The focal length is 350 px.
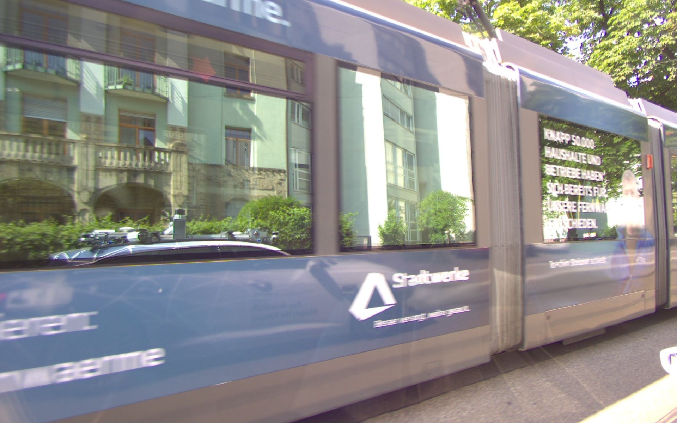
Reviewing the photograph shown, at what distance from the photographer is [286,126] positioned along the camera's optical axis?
178 inches

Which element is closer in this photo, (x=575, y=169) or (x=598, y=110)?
(x=575, y=169)

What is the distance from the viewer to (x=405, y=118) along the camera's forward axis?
107 inches

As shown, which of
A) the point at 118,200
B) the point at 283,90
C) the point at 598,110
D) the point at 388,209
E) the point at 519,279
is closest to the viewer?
the point at 118,200

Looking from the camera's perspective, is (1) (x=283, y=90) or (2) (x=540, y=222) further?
(2) (x=540, y=222)

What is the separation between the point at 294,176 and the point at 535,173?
2916 mm

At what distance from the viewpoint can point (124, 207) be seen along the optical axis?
1775mm

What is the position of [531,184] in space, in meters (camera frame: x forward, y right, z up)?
(3.43, 1.88, 0.28)

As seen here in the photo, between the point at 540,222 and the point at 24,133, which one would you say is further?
the point at 540,222

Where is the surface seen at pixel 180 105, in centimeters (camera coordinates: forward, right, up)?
(380, -176, 114)

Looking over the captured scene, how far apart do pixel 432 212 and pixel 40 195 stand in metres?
2.62

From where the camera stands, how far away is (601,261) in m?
4.09

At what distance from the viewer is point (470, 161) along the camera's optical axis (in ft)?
10.1

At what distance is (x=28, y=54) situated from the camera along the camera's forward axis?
4.97ft

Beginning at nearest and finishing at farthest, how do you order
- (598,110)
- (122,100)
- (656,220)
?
1. (122,100)
2. (598,110)
3. (656,220)

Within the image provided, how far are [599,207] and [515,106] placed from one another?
1.71 metres

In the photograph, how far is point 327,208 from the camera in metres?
2.22

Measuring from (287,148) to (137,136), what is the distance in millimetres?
1791

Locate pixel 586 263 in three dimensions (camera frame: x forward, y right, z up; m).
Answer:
(3.87, 2.74, -0.53)

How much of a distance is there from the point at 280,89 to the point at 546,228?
2.98 meters

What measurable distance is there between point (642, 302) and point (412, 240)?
158 inches

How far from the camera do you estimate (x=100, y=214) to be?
1.70 meters

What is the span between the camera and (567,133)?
3767 mm
